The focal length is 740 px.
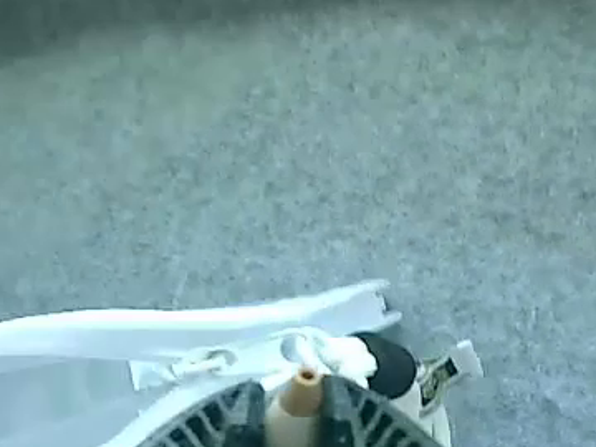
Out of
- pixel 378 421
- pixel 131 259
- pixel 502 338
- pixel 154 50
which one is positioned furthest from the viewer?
pixel 154 50

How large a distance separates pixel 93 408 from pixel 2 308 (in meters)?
0.299

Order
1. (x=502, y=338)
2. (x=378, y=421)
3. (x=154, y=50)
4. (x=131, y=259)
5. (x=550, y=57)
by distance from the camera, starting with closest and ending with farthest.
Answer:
(x=378, y=421)
(x=502, y=338)
(x=550, y=57)
(x=131, y=259)
(x=154, y=50)

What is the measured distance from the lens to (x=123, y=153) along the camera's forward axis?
19.02 inches

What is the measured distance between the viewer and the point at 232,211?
1.420 feet

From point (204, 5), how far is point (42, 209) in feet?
0.556

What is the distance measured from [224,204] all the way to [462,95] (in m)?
0.148

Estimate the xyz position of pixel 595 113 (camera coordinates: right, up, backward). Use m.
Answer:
(0.147, 0.054, -0.366)

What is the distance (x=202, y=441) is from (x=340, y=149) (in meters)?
0.315

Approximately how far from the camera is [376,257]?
1.257 feet

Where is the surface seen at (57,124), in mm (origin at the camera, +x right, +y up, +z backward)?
(-161, 66, -515)

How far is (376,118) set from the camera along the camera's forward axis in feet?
1.367

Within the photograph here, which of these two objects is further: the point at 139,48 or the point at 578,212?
the point at 139,48

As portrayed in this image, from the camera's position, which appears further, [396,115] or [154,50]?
[154,50]

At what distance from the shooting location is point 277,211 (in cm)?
42.0

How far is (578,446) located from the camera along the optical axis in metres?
0.313

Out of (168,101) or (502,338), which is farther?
(168,101)

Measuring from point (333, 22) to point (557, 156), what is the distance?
163mm

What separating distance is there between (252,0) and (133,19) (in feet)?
0.298

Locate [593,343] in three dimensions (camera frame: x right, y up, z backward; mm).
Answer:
(132, -54, -327)

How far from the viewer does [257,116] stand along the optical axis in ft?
1.478

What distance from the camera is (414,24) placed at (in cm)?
42.9

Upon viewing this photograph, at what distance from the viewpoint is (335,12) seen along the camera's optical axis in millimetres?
455
